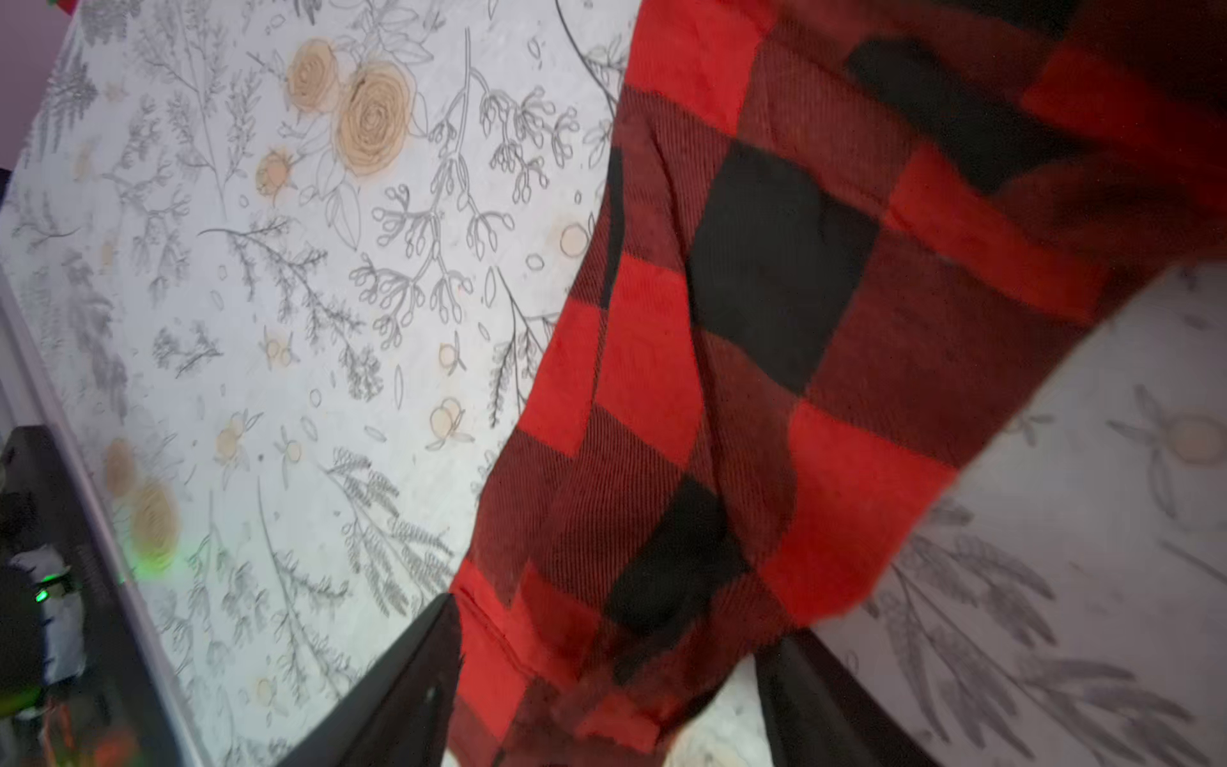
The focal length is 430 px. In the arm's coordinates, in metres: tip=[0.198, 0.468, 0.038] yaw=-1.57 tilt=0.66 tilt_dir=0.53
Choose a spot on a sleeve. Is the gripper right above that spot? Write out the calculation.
Sleeve: pixel (730, 332)
Going straight down, the gripper lands at: (633, 580)
Gap right in the picture ≈ 0.028 m
Gap up in the picture ≈ 0.059 m
Picture right, in the arm's axes = (cos(yaw), sin(yaw)) = (cos(-1.57), sin(-1.57)) = (0.001, -1.000)
Picture up, in the arm's axes = (-sin(yaw), cos(yaw)) = (1.000, 0.001)
Move = gap right × picture right + gap up × picture up = 0.028 × (0.001, -1.000) + 0.059 × (1.000, 0.001) = (0.059, -0.028) m
Target = tip + move = (0.198, 0.468) + (0.059, -0.028) = (0.257, 0.440) m
Distance to move = √(0.059² + (-0.028)²) = 0.065 m
Lined up (within 0.02 m)? 0.065 ≥ 0.02, so no
